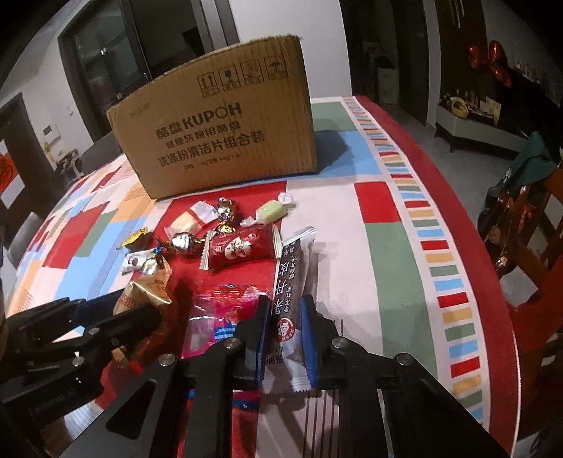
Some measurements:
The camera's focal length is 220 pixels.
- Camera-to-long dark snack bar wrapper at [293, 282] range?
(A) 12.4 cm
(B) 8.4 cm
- A
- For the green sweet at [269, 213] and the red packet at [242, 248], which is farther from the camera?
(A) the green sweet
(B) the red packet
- A
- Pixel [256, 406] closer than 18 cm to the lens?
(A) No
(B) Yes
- B
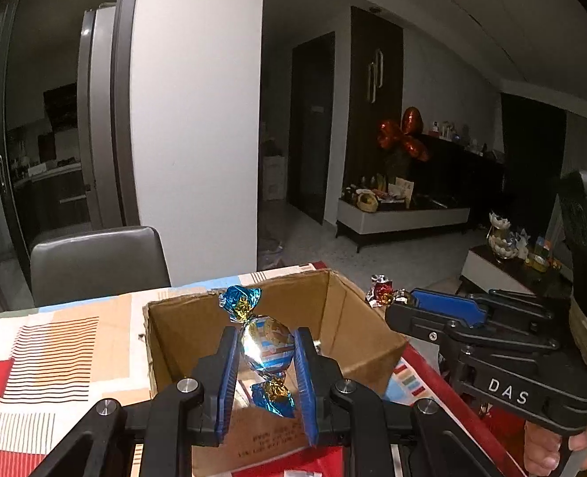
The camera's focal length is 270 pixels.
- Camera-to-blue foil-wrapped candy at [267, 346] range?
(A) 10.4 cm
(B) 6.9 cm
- A
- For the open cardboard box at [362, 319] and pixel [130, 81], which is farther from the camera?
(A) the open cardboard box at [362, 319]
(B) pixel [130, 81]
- B
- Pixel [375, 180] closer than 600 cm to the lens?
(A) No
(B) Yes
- B
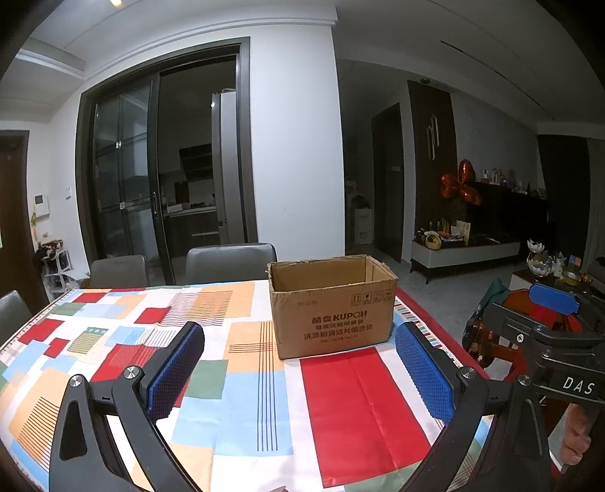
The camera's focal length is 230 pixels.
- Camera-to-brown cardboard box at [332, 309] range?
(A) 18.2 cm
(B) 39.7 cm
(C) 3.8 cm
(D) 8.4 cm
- B
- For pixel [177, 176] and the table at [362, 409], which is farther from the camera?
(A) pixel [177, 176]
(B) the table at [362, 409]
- A
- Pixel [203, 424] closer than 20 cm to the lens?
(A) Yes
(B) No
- B
